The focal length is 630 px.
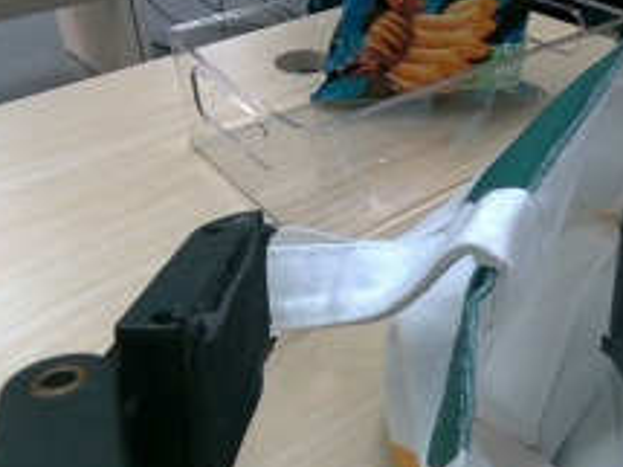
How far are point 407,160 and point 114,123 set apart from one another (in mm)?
221

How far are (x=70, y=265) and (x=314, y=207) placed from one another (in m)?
0.127

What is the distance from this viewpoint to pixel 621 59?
172 mm

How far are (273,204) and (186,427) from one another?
27.6 centimetres

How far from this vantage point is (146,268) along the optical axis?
33.1cm

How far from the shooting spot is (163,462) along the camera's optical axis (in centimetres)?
7.7

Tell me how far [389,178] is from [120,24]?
5.053ft

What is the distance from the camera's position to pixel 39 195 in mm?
386

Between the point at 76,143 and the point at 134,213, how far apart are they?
0.097 m

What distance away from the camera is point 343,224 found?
13.48 inches

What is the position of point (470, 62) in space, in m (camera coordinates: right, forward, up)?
(0.103, 0.392, 0.111)

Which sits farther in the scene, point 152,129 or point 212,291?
point 152,129

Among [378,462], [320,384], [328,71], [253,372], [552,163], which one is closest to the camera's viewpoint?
[253,372]

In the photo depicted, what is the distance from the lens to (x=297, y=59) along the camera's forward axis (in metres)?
0.464

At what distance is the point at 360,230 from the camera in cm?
34.1

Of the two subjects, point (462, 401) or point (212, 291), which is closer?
point (212, 291)

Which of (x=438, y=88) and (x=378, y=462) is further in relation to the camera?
(x=438, y=88)

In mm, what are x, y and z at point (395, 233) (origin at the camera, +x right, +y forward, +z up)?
(47, 343, 0)

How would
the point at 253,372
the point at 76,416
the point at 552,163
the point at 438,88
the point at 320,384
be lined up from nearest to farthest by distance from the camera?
1. the point at 76,416
2. the point at 253,372
3. the point at 552,163
4. the point at 320,384
5. the point at 438,88

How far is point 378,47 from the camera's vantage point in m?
0.394

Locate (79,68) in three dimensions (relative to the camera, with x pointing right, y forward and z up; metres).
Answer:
(-0.735, 2.094, 0.533)

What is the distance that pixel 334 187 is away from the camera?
0.321 metres

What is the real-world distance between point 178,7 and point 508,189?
212.8 centimetres
